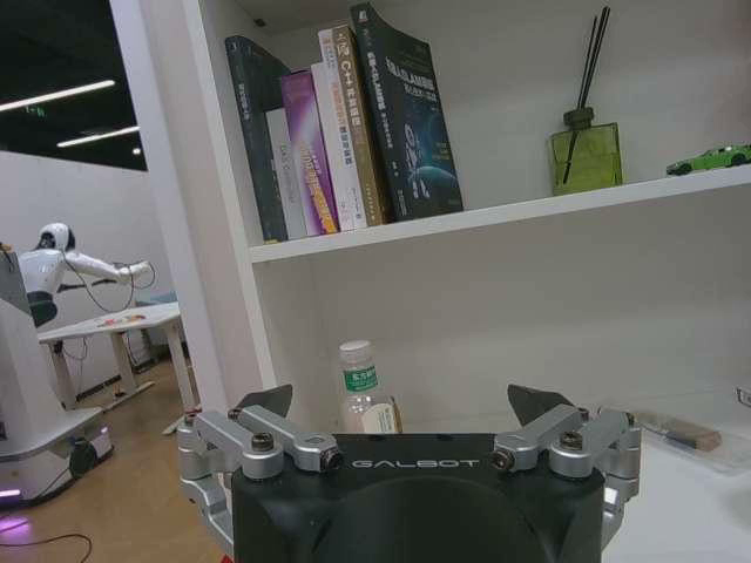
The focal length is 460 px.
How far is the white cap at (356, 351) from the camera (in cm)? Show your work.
Actual size ≈ 4.2 cm
Edge pixels: (339, 351), (371, 351)
Size in the image = 371 - 339 = 32 px
Distance = focal length × actual size / size in the image = 460 × 4.2 / 32 = 60.4 cm
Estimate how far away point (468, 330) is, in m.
0.769
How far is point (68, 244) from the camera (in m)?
2.689
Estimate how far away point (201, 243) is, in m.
0.817
